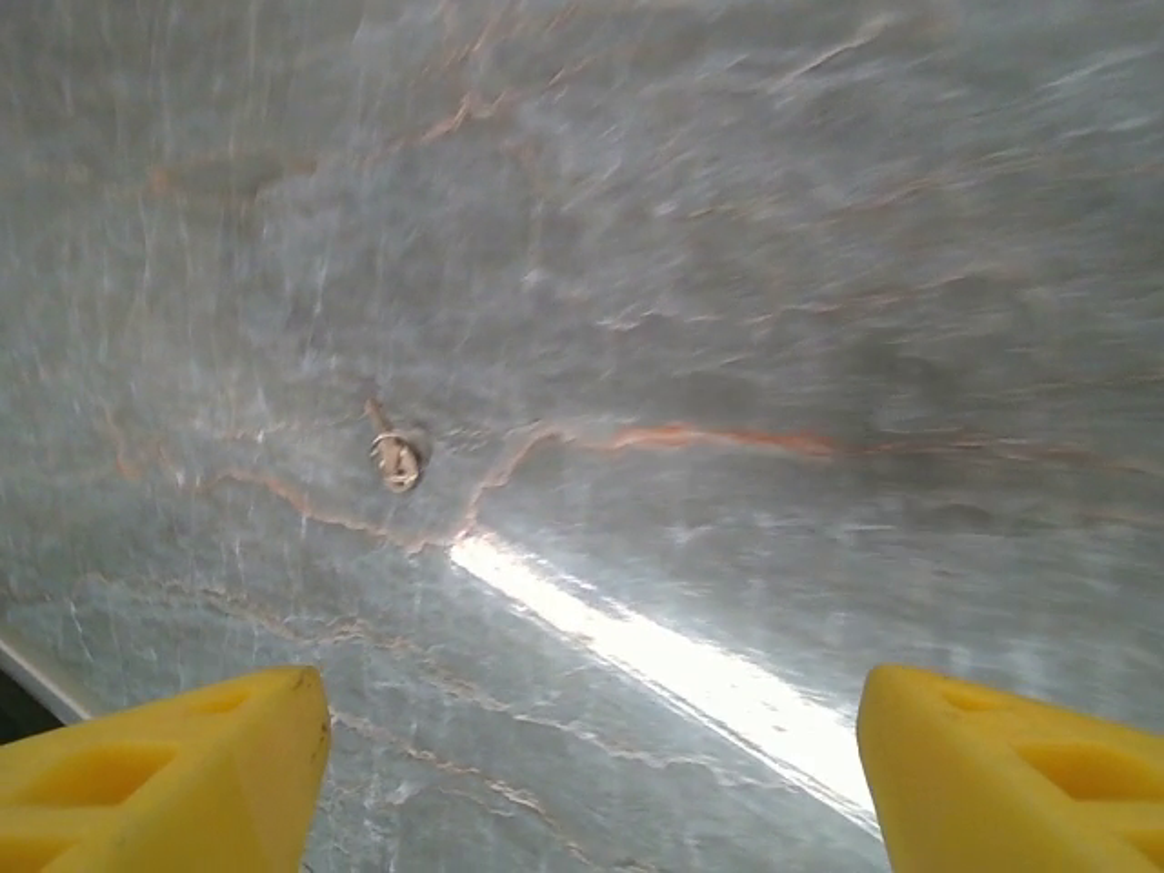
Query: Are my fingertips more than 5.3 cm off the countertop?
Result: Yes
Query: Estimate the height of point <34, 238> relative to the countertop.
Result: 0.0 cm
